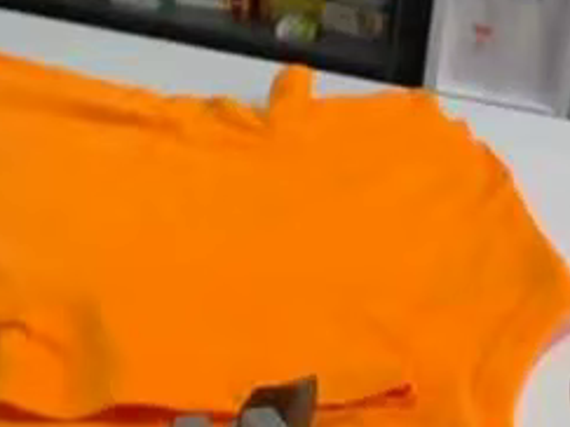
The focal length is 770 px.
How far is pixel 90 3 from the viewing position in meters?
1.877

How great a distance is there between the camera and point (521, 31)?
4.755ft

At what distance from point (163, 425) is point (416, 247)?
16.6 cm

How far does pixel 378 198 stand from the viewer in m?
0.438

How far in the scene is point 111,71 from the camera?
594 millimetres

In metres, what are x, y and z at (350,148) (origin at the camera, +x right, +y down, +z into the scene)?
(0.043, -0.041, 0.487)

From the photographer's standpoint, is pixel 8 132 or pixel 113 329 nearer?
pixel 113 329

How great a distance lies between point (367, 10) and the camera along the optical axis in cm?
177.9

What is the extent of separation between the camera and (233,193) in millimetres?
441

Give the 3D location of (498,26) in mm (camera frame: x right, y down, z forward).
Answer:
(420, -366, 1462)

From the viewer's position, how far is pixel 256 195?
0.439 metres

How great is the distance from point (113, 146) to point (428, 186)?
0.191 meters

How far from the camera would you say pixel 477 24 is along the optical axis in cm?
147.1

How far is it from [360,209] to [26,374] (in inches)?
7.57

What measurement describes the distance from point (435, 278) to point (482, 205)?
0.080 metres

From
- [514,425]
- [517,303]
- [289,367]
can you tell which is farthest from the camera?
[517,303]

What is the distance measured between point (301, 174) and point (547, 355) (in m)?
0.192

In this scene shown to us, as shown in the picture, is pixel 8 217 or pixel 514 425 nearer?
pixel 514 425

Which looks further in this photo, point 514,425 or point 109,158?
point 109,158

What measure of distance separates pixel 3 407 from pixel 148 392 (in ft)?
0.165

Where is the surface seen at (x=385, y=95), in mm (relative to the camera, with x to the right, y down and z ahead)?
(74, -85, 552)

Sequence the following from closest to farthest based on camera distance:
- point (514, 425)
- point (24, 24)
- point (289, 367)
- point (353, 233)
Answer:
point (514, 425) → point (289, 367) → point (353, 233) → point (24, 24)

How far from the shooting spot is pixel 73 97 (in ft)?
1.731
